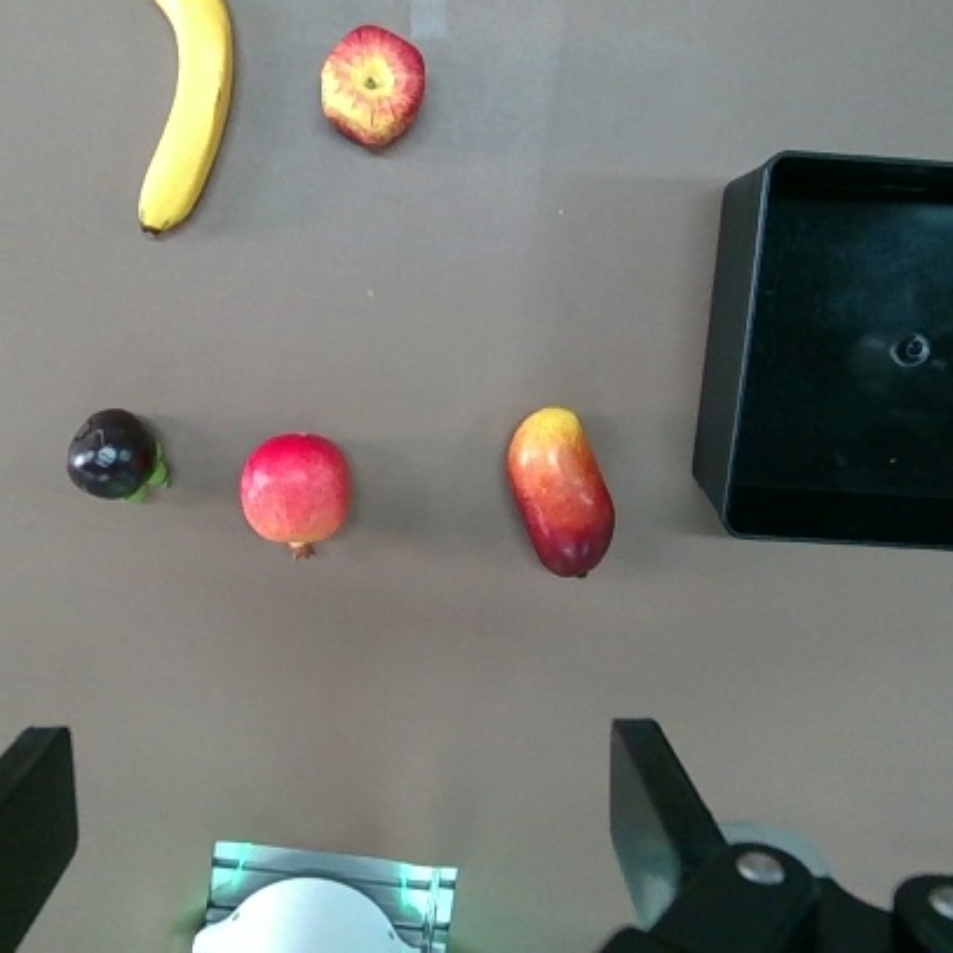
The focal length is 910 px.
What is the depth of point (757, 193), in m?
0.564
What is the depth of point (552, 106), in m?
0.629
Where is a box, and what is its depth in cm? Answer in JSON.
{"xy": [928, 372], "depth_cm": 65.8}
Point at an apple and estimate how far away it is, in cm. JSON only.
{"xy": [376, 71], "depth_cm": 57.3}
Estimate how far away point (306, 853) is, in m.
0.731
